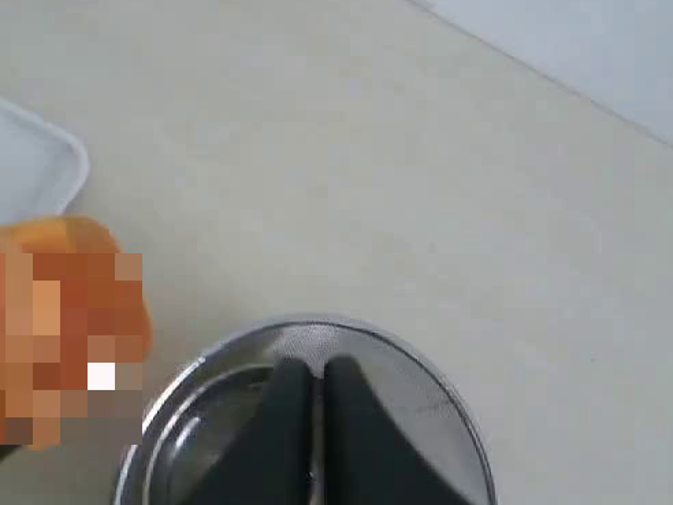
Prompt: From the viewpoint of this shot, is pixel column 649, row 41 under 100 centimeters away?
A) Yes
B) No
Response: A

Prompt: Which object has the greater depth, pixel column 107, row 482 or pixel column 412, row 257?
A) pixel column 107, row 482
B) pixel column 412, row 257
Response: B

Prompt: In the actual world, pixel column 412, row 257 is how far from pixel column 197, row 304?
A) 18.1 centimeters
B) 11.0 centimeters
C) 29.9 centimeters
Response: A

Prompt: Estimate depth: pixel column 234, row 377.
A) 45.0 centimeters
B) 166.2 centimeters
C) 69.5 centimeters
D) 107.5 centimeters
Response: A

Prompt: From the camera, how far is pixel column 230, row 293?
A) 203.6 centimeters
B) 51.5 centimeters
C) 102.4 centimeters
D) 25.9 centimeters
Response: B

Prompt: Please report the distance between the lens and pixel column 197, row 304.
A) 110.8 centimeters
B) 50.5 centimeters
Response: B

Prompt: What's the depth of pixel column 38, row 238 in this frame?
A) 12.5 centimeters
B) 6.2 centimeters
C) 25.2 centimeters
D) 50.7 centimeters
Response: C

